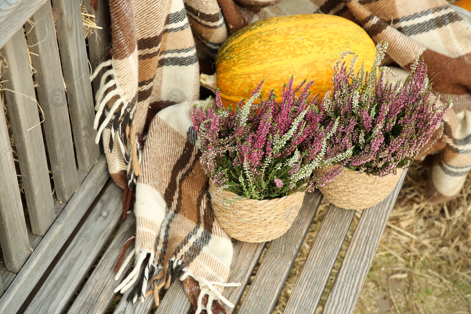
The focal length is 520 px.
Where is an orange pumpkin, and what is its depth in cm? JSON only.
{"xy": [288, 54], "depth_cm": 92.2}
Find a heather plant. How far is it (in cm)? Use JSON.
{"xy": [266, 143], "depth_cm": 78.5}
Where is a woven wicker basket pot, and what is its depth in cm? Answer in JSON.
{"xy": [254, 214], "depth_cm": 81.7}
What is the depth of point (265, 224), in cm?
84.1
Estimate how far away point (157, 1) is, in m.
0.84
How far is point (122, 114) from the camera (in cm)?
86.8
